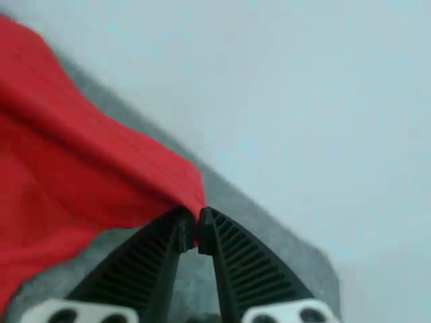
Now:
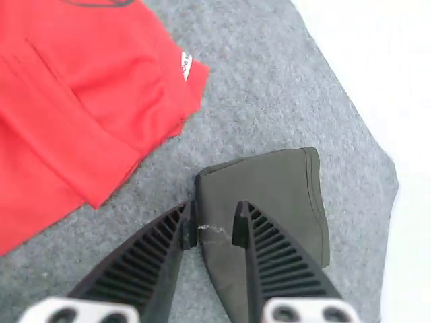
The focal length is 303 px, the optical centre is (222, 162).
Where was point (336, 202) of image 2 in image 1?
out of view
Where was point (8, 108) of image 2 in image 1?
out of view
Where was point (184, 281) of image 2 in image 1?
out of view
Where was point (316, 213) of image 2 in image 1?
out of view
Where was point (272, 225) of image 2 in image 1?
on the gripper
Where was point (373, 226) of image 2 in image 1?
out of view
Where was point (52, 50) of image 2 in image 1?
out of view
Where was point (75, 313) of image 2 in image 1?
on the gripper
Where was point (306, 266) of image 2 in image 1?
on the gripper
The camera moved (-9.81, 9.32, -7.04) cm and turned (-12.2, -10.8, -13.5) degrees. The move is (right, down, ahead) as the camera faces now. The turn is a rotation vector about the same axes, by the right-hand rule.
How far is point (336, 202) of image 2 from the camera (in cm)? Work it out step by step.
In image 1: out of view, so can't triangulate
Estimated depth ≈ 45.8 cm
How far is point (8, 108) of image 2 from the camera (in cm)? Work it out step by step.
In image 1: out of view, so can't triangulate
Estimated depth ≈ 18.8 cm
